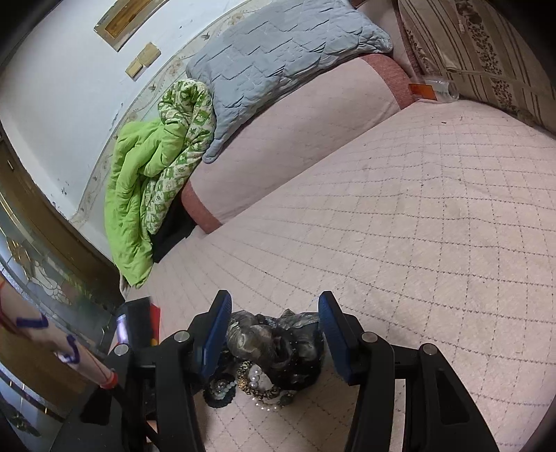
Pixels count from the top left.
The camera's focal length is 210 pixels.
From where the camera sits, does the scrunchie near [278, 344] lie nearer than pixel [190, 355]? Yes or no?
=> No
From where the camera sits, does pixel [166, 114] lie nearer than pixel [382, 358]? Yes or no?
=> No
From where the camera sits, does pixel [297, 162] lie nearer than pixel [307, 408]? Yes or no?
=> No
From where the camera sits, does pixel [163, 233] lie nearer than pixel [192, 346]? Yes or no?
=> No
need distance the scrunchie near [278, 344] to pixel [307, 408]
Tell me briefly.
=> ~3.2 inches
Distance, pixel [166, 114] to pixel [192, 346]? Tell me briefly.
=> About 26.5 inches apart.
